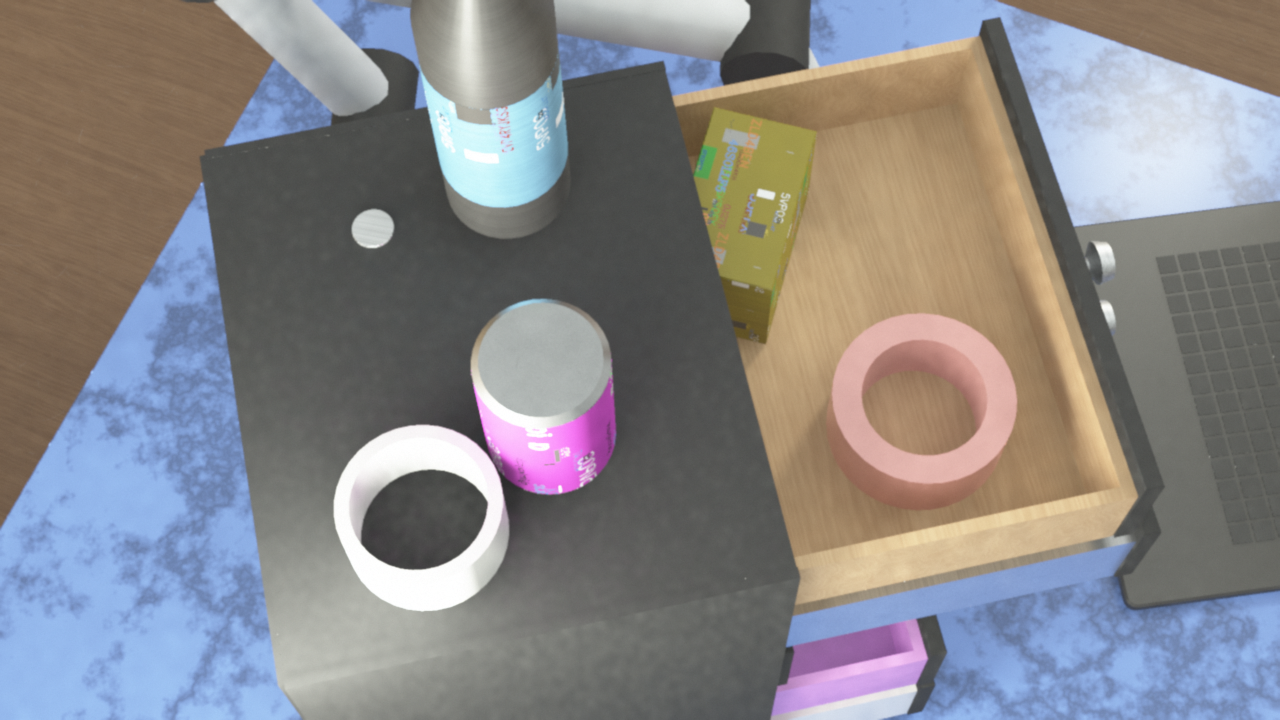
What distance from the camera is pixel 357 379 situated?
114.2 centimetres

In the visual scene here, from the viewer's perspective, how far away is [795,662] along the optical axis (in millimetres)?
1457

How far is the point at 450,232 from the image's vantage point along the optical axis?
1180 mm

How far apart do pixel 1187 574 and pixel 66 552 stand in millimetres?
915

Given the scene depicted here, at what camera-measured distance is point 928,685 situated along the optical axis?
1.461 metres

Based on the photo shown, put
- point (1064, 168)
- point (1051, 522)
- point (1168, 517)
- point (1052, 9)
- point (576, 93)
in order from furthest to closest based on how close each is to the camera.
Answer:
point (1052, 9) → point (1064, 168) → point (1168, 517) → point (576, 93) → point (1051, 522)

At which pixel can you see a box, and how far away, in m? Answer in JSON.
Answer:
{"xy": [753, 209], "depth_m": 1.197}

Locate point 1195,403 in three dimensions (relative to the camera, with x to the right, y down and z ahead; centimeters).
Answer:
(46.5, 3.6, 163.6)

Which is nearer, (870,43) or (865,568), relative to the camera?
(865,568)

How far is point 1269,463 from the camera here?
1614 mm

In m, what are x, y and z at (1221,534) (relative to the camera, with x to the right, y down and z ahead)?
(0.473, 0.142, 1.591)

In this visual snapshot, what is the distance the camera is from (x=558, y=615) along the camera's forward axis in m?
1.083

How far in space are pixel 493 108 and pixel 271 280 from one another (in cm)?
21.0

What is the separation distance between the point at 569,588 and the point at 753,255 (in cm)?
23.9

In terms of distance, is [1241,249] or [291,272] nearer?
[291,272]

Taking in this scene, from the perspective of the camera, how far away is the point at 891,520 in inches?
47.24

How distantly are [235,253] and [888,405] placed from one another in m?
0.414

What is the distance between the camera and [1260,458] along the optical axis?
5.300 feet
